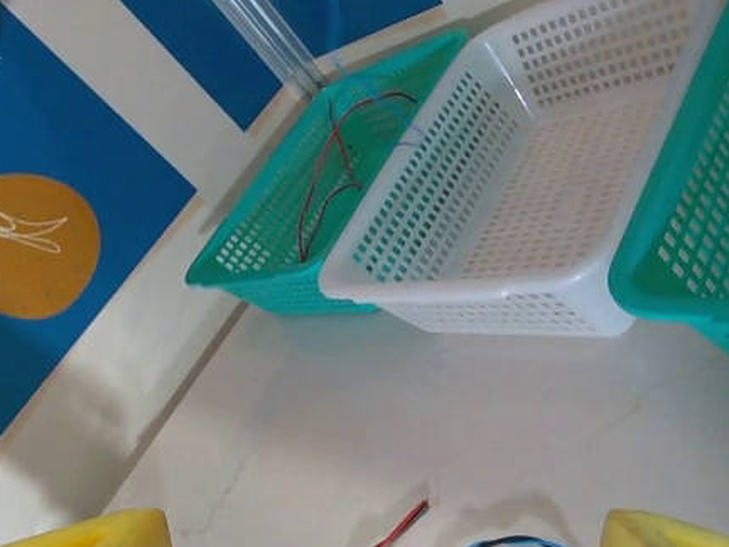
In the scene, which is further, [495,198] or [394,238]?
[495,198]

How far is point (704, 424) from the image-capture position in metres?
0.368

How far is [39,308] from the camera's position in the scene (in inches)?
29.65

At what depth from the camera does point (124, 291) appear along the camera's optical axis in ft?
2.667

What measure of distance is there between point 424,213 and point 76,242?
42.7 cm

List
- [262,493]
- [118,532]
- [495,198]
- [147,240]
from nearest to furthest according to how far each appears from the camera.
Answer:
[118,532]
[262,493]
[495,198]
[147,240]

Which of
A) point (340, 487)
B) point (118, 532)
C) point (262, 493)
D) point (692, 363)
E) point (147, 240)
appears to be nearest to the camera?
point (118, 532)

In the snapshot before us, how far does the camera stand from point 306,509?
1.739ft

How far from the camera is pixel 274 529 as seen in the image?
1.765 ft

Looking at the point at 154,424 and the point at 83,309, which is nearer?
the point at 83,309

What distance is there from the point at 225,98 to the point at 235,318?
294 millimetres

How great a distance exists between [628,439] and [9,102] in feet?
2.326

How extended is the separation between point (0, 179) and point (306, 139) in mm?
356

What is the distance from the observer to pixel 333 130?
0.886m

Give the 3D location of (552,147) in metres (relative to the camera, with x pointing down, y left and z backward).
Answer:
(-0.121, -0.182, -0.643)

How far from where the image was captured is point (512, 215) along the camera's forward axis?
24.11 inches

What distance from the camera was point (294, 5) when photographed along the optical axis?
2.897 feet

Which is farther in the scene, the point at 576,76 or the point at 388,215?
the point at 576,76

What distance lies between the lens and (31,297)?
0.747 metres

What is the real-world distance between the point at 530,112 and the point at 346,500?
430 millimetres

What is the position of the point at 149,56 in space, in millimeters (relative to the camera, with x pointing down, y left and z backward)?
(-268, 266, -837)

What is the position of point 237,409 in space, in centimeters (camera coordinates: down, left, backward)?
(14.6, 13.6, -70.5)

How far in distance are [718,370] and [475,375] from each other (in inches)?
7.01
